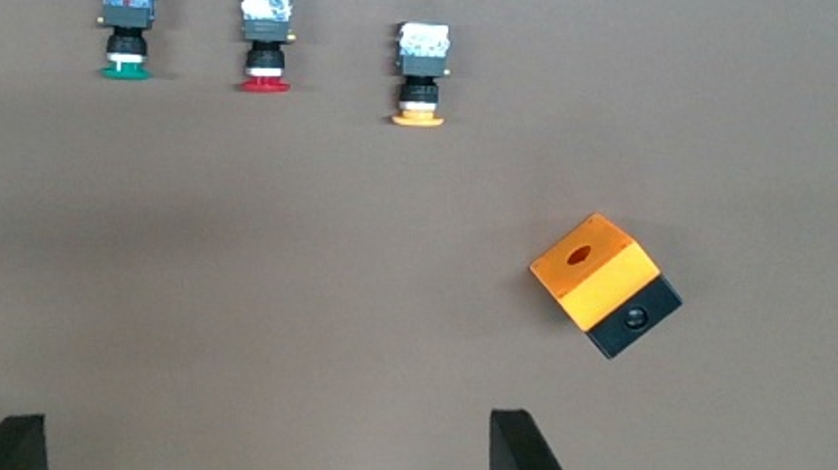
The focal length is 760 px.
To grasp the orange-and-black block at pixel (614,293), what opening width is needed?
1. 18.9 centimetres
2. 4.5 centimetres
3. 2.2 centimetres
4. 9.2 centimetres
4
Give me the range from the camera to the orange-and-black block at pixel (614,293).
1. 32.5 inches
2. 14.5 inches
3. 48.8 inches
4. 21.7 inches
4
